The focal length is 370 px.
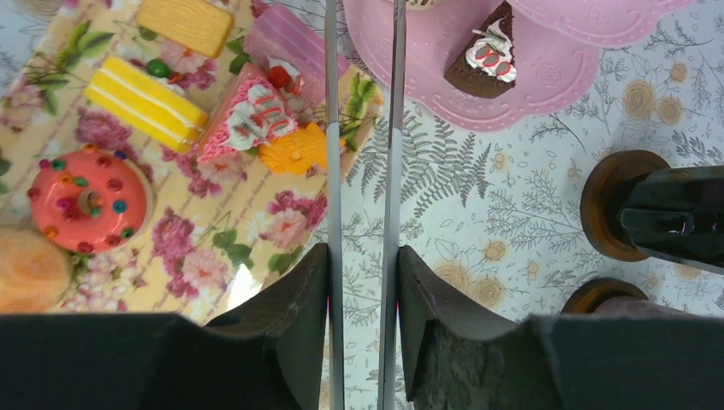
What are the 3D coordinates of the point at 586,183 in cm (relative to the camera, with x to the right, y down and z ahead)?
(21.1, -2.5, 35.0)

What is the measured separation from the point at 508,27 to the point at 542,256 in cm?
20.4

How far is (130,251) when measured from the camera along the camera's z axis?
10.36 inches

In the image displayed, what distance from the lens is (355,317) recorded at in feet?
1.019

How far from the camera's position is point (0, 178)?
24.4cm

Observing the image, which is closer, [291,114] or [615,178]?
[291,114]

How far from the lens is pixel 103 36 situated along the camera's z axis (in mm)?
250

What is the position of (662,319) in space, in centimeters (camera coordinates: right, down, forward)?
(2.8, 1.0, 3.4)

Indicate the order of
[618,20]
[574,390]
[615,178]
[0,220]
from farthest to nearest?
[615,178]
[0,220]
[618,20]
[574,390]

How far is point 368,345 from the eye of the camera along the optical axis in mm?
315

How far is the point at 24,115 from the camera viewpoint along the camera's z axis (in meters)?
0.242

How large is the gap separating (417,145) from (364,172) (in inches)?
2.01

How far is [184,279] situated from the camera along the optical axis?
27.3 cm

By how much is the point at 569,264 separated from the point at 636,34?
8.51 inches

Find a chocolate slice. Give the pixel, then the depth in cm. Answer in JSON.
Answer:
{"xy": [490, 61], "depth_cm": 27.3}

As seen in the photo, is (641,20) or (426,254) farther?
(426,254)

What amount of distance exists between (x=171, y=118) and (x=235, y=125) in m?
0.044

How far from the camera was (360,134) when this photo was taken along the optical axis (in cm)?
28.8
